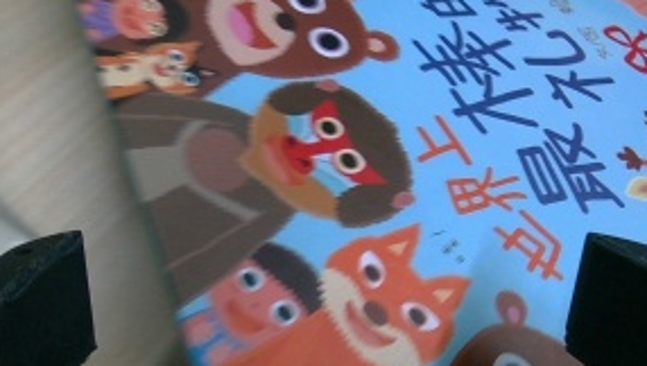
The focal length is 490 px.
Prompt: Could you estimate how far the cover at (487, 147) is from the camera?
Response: 0.135 m

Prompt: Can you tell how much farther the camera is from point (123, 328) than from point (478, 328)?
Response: 0.020 m

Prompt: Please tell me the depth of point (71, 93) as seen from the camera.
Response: 0.150 m

